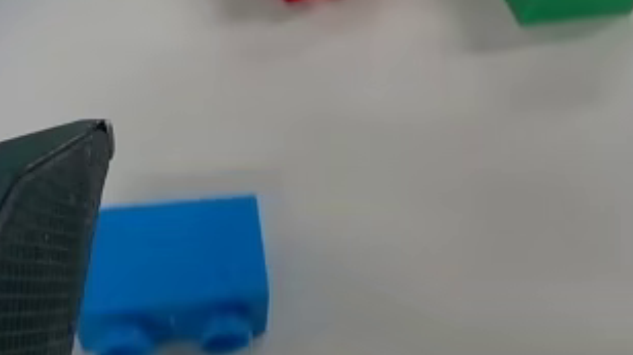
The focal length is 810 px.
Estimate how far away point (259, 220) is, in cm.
13.7
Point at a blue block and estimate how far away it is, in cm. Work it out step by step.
Location: (177, 269)
Edge pixels: (163, 203), (176, 340)
Size in pixels = sqrt((176 - 163)^2 + (340 - 203)^2) = 138 px
Real size ≈ 2.3 cm
Depth = focal length * real size / size in pixels = 810 * 2.3 / 138 = 13.5 cm
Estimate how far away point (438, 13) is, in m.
0.193
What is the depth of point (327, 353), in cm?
13.2
